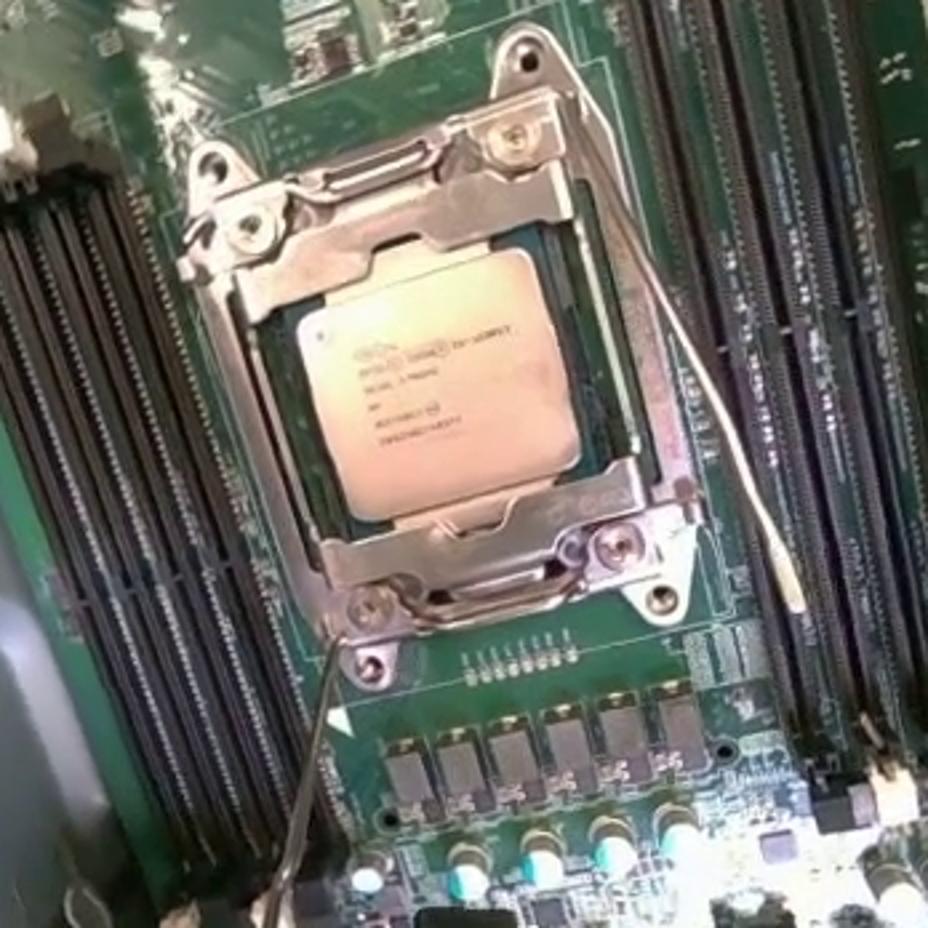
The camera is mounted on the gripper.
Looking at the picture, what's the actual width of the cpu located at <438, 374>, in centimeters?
~4.3 centimeters
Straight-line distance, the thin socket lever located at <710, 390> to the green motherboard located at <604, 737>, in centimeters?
~6.7 centimeters
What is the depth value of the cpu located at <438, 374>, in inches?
~7.1 inches
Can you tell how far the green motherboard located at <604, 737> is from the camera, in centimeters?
~20.0 centimeters
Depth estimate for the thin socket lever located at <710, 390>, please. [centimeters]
~17.7 centimeters
